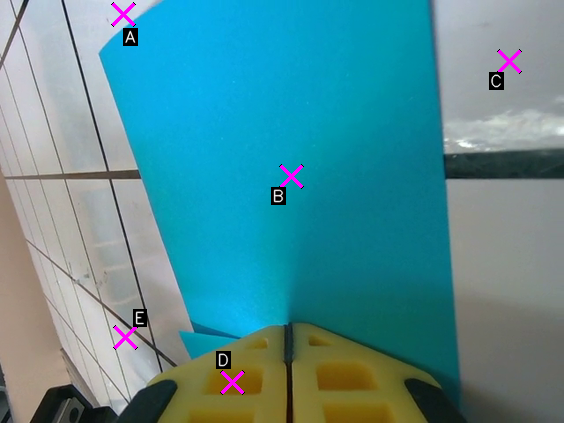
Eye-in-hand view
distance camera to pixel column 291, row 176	80 millimeters
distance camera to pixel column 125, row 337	243 millimeters
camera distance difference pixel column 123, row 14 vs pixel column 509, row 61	71 millimeters
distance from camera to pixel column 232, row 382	72 millimeters
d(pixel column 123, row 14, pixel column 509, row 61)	120 millimeters
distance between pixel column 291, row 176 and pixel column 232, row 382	46 millimeters
